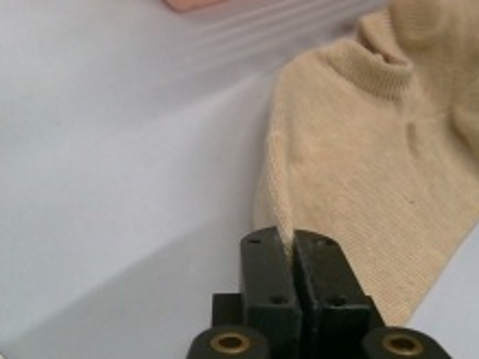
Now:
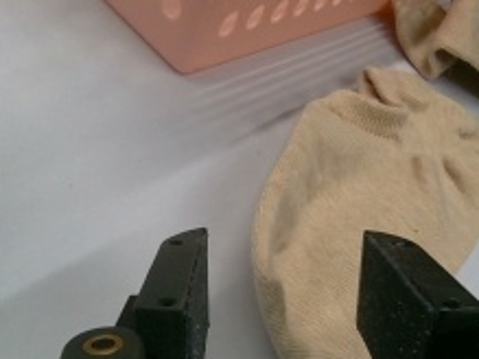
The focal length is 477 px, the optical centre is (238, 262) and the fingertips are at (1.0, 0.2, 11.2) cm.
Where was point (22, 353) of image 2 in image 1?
[13, 304]
